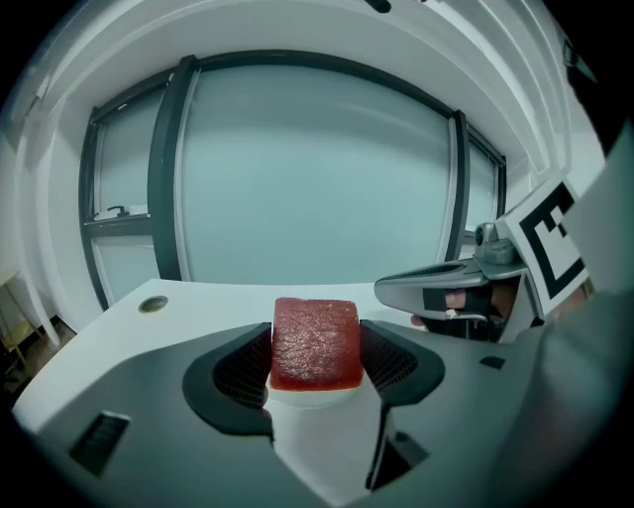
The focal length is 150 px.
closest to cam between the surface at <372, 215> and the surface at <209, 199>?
surface at <209, 199>
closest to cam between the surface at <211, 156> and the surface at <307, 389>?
surface at <307, 389>
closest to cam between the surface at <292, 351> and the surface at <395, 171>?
surface at <292, 351>
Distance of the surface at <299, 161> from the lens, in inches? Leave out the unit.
24.1
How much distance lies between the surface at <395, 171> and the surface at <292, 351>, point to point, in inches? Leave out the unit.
35.5
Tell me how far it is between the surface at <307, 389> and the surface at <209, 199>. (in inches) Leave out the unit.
30.9
